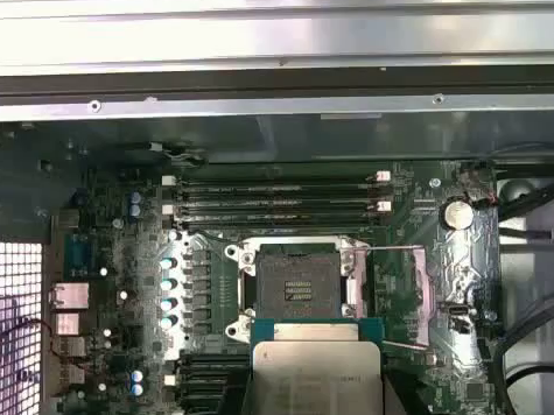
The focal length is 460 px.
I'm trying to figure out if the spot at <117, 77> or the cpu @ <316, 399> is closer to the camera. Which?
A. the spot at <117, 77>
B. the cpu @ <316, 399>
B. the cpu @ <316, 399>

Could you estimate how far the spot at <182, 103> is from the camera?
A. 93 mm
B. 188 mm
B. 188 mm

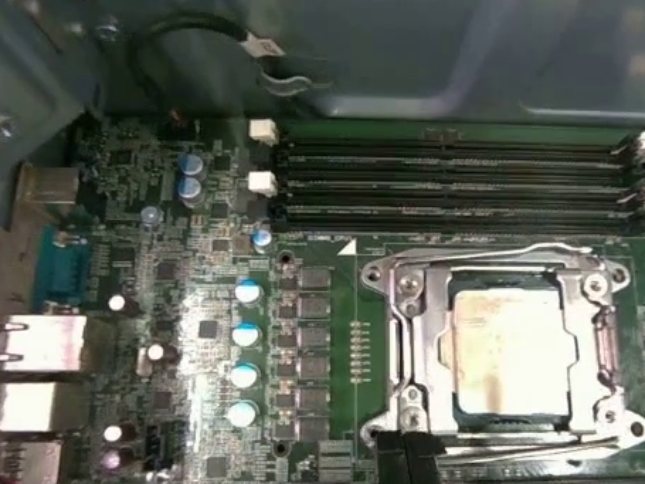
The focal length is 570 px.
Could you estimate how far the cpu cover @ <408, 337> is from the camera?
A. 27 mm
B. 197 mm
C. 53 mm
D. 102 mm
B. 197 mm

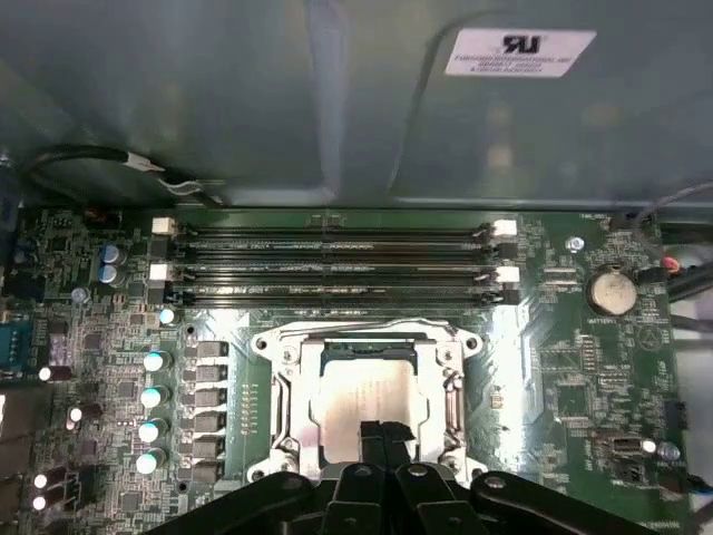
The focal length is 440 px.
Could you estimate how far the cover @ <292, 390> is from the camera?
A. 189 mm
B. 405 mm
A. 189 mm

